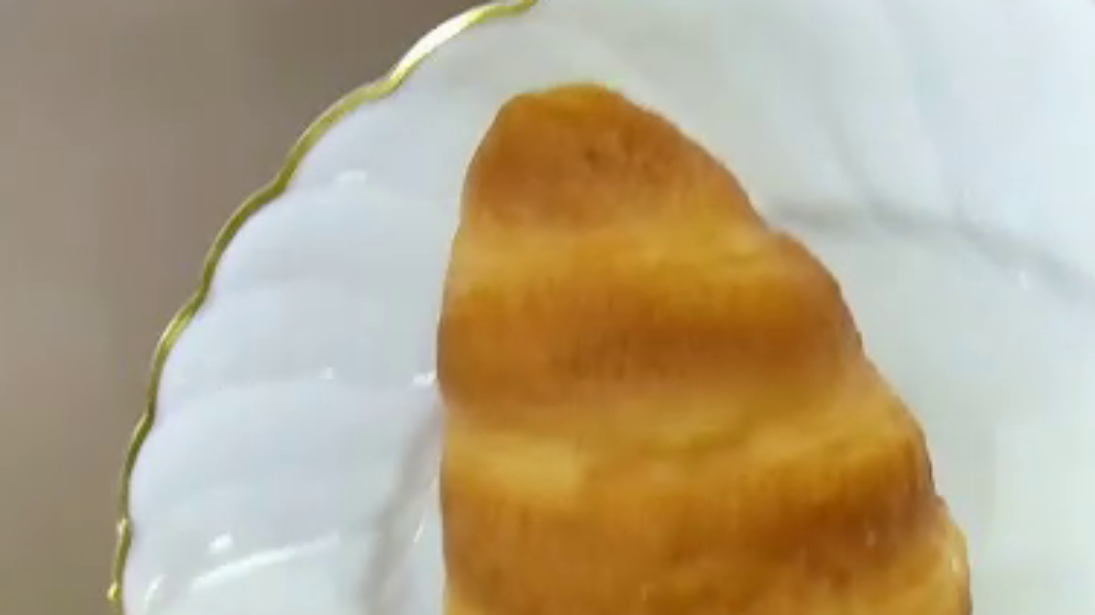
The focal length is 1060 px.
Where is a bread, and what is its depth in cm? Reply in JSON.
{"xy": [685, 543], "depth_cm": 11.2}
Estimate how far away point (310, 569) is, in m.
0.153
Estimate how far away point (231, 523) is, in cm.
14.8
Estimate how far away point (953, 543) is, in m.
0.136
